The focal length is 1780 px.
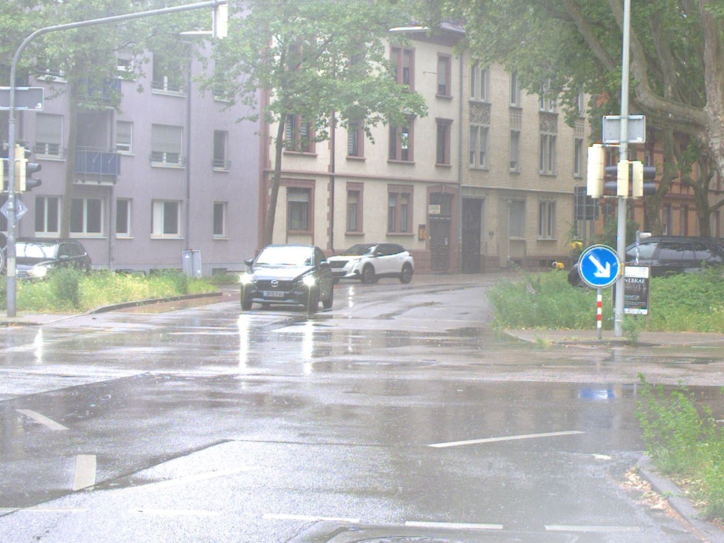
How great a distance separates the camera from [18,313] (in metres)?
30.0

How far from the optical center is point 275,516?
9.26 m

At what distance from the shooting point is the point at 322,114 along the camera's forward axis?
6380 cm

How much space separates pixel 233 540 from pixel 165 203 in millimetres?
58733

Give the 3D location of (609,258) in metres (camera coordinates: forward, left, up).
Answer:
(27.57, -3.83, 0.20)

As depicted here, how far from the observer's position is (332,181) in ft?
250

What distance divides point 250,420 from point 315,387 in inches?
126

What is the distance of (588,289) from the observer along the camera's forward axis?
3322 cm

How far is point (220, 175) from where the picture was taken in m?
70.0

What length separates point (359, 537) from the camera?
8.80 m

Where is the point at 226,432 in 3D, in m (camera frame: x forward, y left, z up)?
(12.90, 0.98, -1.15)

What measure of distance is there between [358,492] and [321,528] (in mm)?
1169

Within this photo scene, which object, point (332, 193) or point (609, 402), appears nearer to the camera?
point (609, 402)

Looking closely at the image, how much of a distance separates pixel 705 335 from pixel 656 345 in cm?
342

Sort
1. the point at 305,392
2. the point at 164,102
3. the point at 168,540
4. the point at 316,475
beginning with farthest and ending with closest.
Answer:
the point at 164,102, the point at 305,392, the point at 316,475, the point at 168,540

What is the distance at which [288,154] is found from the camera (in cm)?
7347

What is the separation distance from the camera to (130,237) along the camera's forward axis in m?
65.5

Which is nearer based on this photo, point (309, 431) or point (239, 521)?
point (239, 521)

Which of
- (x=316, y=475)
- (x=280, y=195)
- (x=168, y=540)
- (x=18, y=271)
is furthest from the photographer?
(x=280, y=195)

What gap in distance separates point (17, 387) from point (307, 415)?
16559 millimetres

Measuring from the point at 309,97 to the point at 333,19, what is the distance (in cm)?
297

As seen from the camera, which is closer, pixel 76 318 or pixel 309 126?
pixel 76 318

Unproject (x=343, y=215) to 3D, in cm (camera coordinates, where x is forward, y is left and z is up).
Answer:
(7706, 78, 240)
